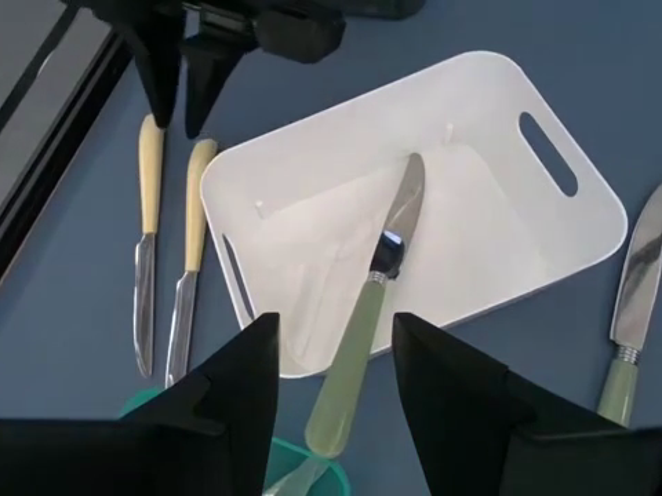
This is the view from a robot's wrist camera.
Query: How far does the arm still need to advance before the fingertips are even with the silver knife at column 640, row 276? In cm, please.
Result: 15.8 centimeters
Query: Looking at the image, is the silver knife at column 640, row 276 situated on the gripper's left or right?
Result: Right
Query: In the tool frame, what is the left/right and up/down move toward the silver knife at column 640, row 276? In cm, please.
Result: Right 20.5 centimeters, down 5.2 centimeters
